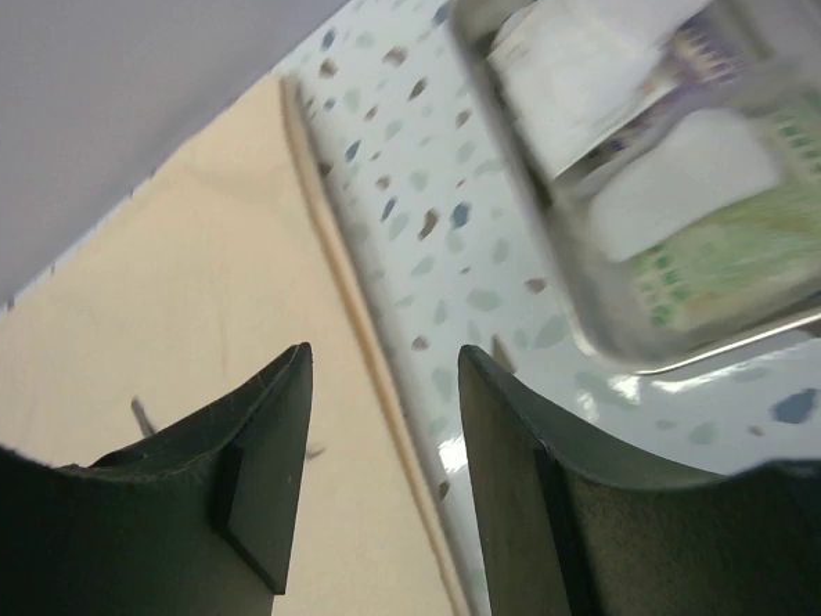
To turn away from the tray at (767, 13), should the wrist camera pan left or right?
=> Left
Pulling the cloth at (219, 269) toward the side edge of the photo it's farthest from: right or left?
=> Right
